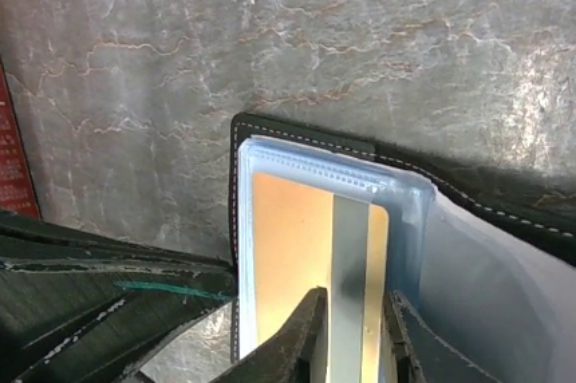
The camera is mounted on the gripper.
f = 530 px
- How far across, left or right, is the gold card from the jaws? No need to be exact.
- 1cm left.
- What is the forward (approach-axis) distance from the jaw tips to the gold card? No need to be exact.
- 2cm.
